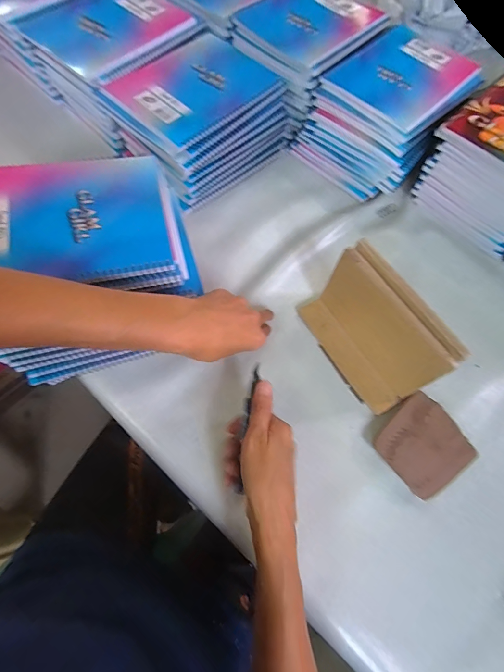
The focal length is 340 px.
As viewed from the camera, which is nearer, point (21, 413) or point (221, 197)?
point (221, 197)

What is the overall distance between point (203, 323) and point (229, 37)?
494 millimetres

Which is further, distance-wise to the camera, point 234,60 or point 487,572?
point 234,60

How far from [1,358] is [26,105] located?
0.481 meters

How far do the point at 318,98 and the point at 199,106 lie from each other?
0.583 ft

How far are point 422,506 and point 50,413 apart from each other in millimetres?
1264

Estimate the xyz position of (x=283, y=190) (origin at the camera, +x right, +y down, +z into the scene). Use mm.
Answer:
(49, -225, 529)

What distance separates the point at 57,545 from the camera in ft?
1.458

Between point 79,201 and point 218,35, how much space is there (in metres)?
0.384

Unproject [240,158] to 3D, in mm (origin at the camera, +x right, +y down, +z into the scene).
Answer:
(-17, -260, 504)

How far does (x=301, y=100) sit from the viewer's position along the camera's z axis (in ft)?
1.666

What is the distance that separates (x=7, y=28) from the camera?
494 millimetres

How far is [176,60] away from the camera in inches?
19.02

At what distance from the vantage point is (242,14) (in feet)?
1.696

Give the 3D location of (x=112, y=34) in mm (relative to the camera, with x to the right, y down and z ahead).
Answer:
(-194, -420, 478)

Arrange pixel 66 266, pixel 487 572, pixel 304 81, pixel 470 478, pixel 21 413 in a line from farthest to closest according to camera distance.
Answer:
pixel 21 413 → pixel 304 81 → pixel 470 478 → pixel 487 572 → pixel 66 266

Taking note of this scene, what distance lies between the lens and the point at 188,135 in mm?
421

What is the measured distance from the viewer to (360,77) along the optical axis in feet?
1.603

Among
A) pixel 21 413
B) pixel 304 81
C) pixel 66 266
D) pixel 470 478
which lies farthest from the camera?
pixel 21 413

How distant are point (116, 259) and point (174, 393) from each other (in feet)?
0.522

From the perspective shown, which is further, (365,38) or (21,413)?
(21,413)

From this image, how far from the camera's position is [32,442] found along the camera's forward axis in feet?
3.936

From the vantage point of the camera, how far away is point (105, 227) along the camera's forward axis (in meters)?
0.330
